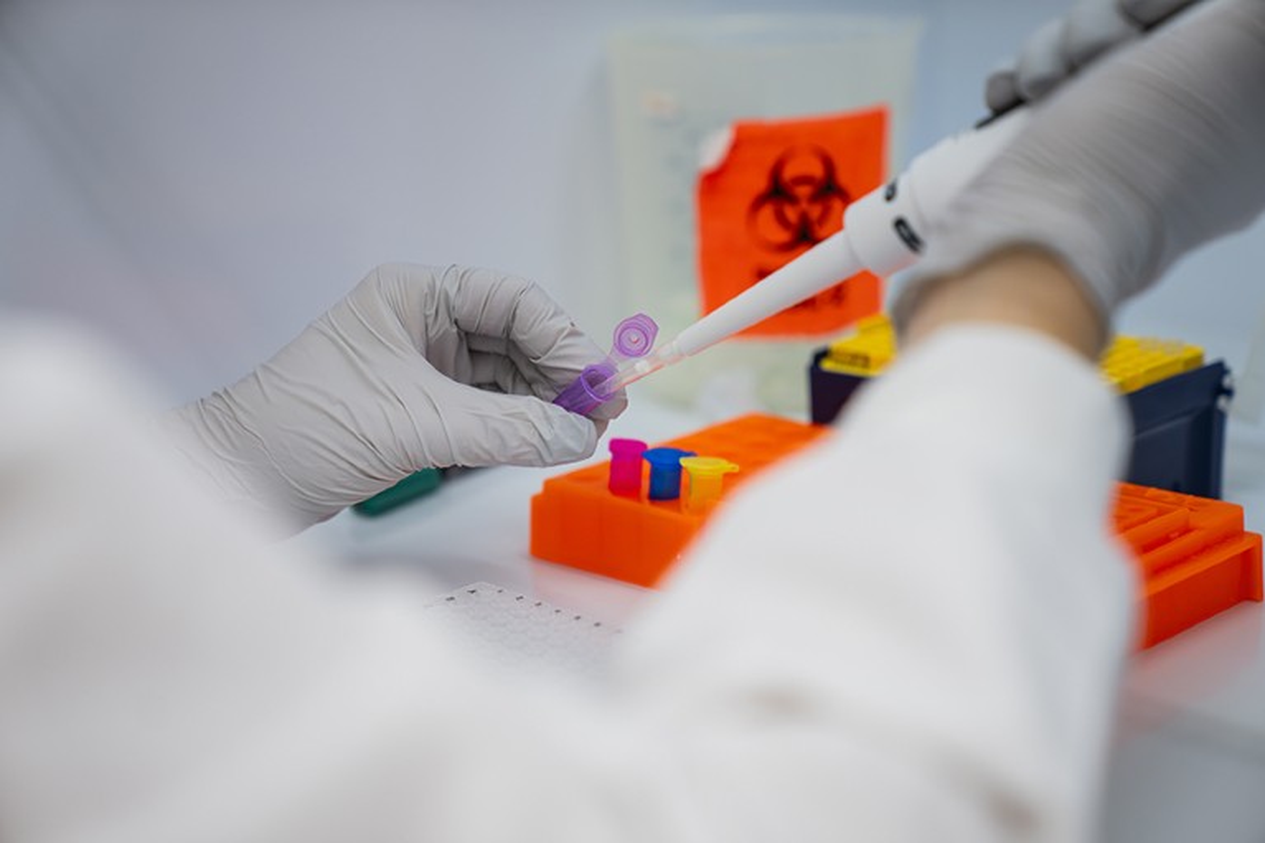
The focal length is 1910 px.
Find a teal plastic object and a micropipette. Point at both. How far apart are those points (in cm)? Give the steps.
Teal plastic object: at (401, 494), depth ≈ 79.7 cm
Micropipette: at (851, 248), depth ≈ 64.2 cm
Offset across the image ≈ 19.2 cm
Depth offset = 79.7 − 64.2 = 15.5 cm
Total distance = √(offset across the image² + depth offset²) = √(19.2² + 15.5²) = 24.7 cm
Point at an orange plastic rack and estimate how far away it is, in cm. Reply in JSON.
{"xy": [644, 520], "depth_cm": 69.9}
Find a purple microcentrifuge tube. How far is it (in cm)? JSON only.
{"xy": [604, 370], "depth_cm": 74.7}
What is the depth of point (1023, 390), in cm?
43.8
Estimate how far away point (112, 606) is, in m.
0.407
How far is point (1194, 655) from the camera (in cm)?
62.5
